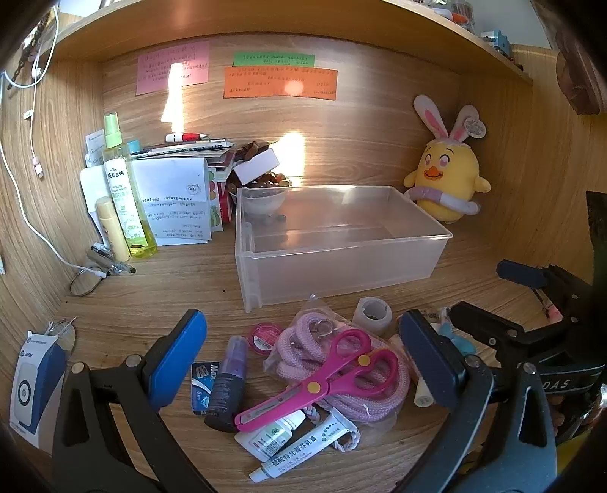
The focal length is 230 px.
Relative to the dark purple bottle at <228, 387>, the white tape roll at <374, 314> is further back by 0.083 metres.
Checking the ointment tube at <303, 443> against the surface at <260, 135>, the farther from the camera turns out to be the surface at <260, 135>.
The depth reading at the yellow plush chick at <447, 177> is 0.368 metres.
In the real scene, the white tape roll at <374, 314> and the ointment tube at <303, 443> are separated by 0.145 metres, point to point.
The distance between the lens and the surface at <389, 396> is 0.142 metres.
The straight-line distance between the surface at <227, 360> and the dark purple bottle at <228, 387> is 0.028 metres.
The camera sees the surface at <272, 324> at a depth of 0.214 metres.
